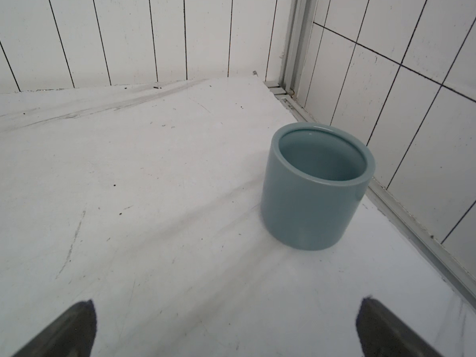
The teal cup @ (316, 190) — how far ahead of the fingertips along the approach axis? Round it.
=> Approximately 0.10 m
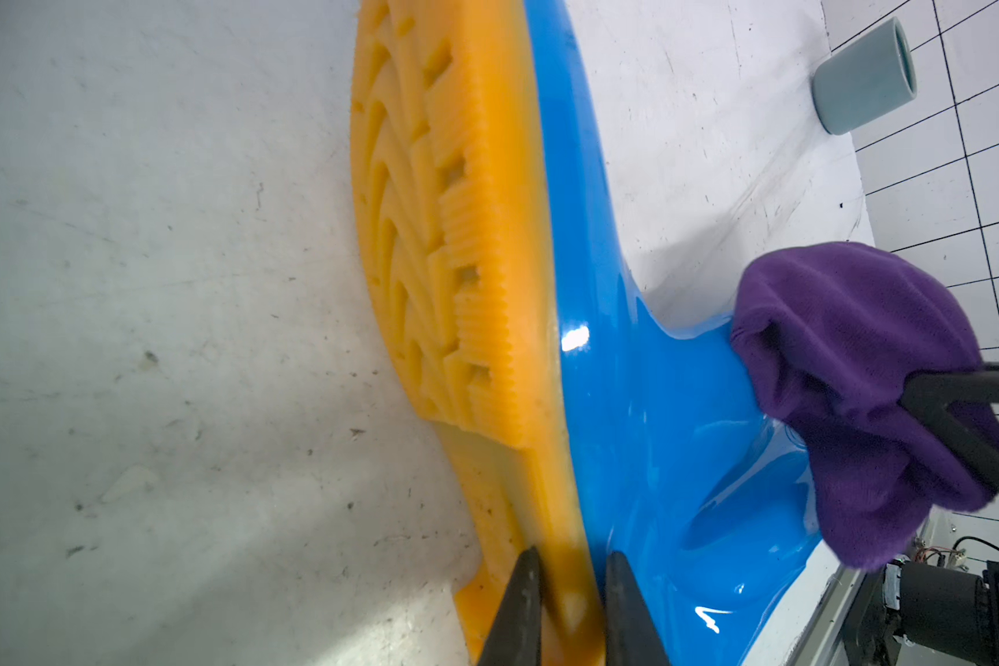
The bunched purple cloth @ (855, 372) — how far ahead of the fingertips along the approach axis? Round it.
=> Approximately 0.08 m
